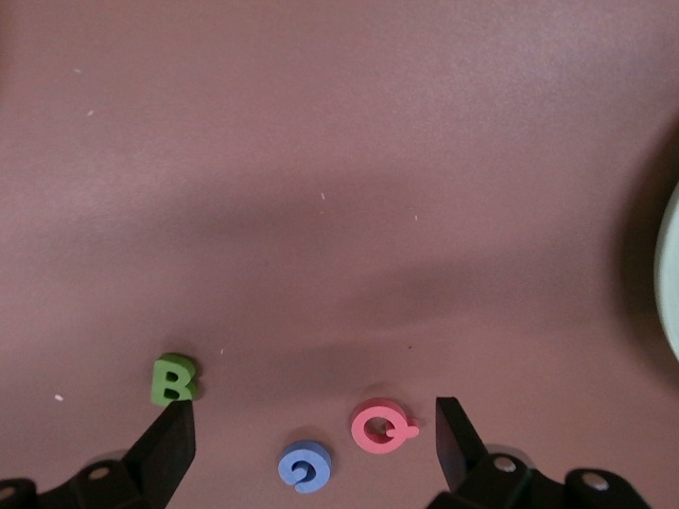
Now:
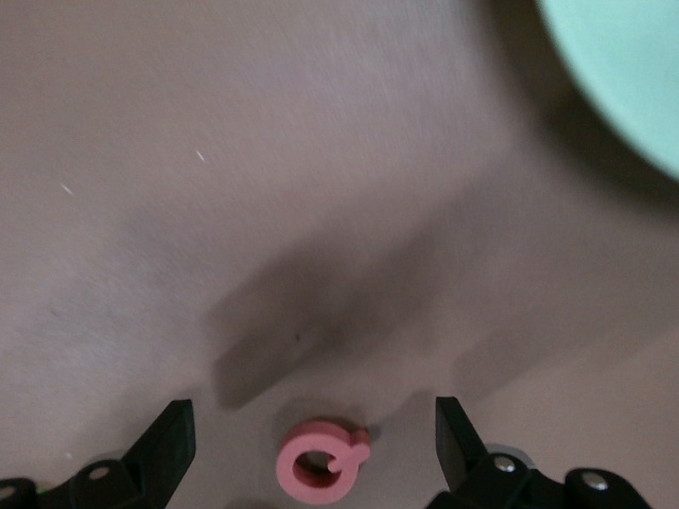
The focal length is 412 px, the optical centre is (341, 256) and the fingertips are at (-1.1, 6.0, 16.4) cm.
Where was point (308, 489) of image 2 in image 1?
[371, 442]
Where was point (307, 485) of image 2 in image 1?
[370, 439]
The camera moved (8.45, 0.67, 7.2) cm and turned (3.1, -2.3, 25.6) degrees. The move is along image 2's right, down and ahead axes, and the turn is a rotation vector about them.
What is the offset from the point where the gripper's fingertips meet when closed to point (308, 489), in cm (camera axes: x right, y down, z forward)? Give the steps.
Same point in image 1: (371, 442)
Lens distortion: small
With the camera's turn undone = (371, 442) rotated by (-3.1, 2.3, -25.6) degrees = (473, 434)
Disparity in x = 473 − 308 = 165 px
Pixels from centre = 473 − 341 = 132 px
Depth = (focal length × move right − pixels from centre × move ahead) / disparity = (412 × 8.45 − 132 × 7.2) / 165 = (3481.4 − 950.4) / 165 = 2531 / 165 = 15.3 cm
Right of the camera ≈ -1.3 cm
Down from the camera ≈ 8.8 cm
From the fingertips = (right, down, depth) − fingertips = (-1.3, 8.8, 15.3) − (-1.1, 6.0, 16.4) = (-0.2, 2.8, -1.1) cm
Would closing now pinch that exact spot? no
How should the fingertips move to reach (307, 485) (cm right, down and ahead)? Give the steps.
Same point in image 1: (370, 439)
Lens distortion: small
With the camera's turn undone = (370, 439) rotated by (-3.1, 2.3, -25.6) degrees = (471, 432)
Disparity in x = 471 − 307 = 164 px
Pixels from centre = 471 − 341 = 130 px
Depth = (focal length × move right − pixels from centre × move ahead) / disparity = (412 × 8.45 − 130 × 7.2) / 164 = (3481.4 − 936) / 164 = 2545.4 / 164 = 15.5 cm
Right of the camera = (x − centre x) × depth / focal length = (307 − 341) × 15.5 / 412 = -1.3 cm
Down from the camera = (y − centre y) × depth / focal length = (485 − 256) × 15.5 / 412 = 8.6 cm
From the fingertips = (right, down, depth) − fingertips = (-1.3, 8.6, 15.5) − (-1.1, 6.0, 16.4) = (-0.2, 2.6, -0.9) cm
Would closing now pinch that exact spot? no
